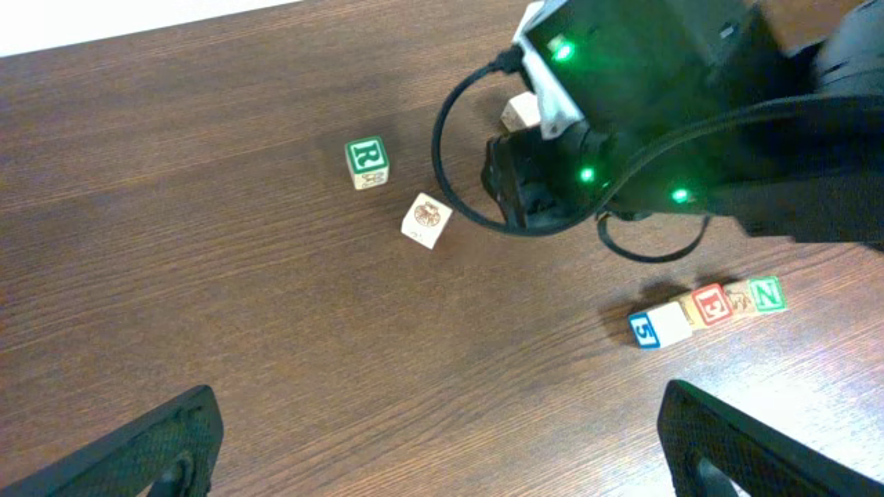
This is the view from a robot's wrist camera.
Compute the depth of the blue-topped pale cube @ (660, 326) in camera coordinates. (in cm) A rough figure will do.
36cm
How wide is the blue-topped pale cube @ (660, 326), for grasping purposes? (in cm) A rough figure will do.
3cm
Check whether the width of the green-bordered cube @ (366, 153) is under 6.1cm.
Yes
